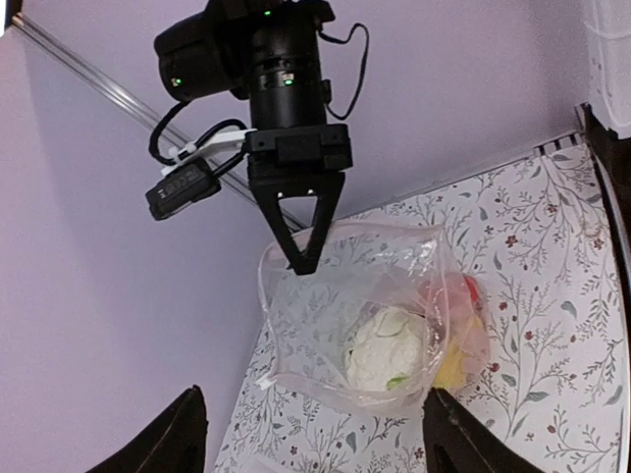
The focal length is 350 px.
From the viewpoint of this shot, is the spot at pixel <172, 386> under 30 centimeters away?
no
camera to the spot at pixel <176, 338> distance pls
67.0 centimeters
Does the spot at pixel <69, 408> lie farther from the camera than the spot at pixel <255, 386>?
no
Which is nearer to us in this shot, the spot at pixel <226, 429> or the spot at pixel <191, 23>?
the spot at pixel <191, 23>
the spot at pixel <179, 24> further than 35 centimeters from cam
no
